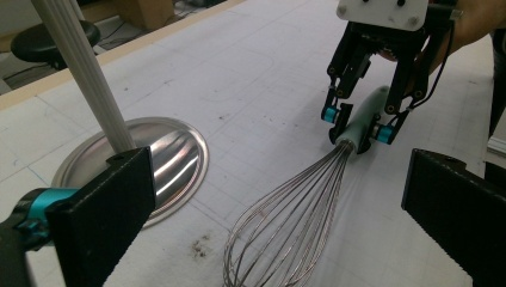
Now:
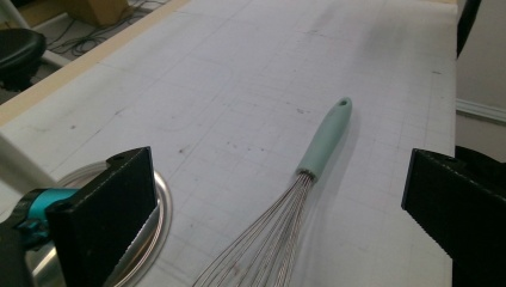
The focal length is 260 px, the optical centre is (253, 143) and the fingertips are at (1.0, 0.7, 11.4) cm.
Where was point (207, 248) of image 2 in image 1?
[237, 196]
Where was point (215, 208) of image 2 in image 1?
[248, 166]
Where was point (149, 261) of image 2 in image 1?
[185, 198]
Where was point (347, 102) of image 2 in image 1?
[386, 90]
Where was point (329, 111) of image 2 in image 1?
[369, 96]
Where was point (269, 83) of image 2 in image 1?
[306, 73]
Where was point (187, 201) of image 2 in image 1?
[223, 157]
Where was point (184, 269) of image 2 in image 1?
[215, 210]
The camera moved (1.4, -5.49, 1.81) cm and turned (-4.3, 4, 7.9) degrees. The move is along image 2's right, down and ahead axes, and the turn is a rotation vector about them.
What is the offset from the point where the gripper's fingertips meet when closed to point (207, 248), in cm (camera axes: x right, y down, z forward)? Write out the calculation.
In image 1: (237, 196)
Lens distortion: small
Corrected for the turn = (237, 196) rotated by (4.3, -4, -7.9) degrees = (225, 179)
Parallax in y = 179 − 248 = -69 px
Pixels from centre = 179 − 143 = 36 px
Depth = (focal length × move down − pixels from centre × move ahead) / parallax = (260 × (-5.49) − 36 × 1.81) / (-69) = (-1427.4 − 65.16) / (-69) = -1492.56 / (-69) = 21.6 cm
Right of the camera = (x − centre x) × depth / focal length = (207 − 253) × 21.6 / 260 = -3.8 cm
Down from the camera = (y − centre y) × depth / focal length = (248 − 143) × 21.6 / 260 = 8.7 cm
Offset = (right, down, depth) − fingertips = (-3.8, 8.7, 21.6) − (1.0, 0.7, 11.4) = (-4.8, 8.0, 10.2) cm
Is that point where the fingertips would close? no
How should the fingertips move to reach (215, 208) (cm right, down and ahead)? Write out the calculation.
In image 1: (248, 166)
Lens distortion: small
Corrected for the turn = (248, 166) rotated by (4.3, -4, -7.9) degrees = (232, 148)
Parallax in y = 148 − 208 = -60 px
Pixels from centre = 148 − 143 = 5 px
Depth = (focal length × move down − pixels from centre × move ahead) / parallax = (260 × (-5.49) − 5 × 1.81) / (-60) = (-1427.4 − 9.05) / (-60) = -1436.45 / (-60) = 23.9 cm
Right of the camera = (x − centre x) × depth / focal length = (215 − 253) × 23.9 / 260 = -3.5 cm
Down from the camera = (y − centre y) × depth / focal length = (208 − 143) × 23.9 / 260 = 6.0 cm
Offset = (right, down, depth) − fingertips = (-3.5, 6.0, 23.9) − (1.0, 0.7, 11.4) = (-4.5, 5.3, 12.5) cm
Is that point where the fingertips would close? no
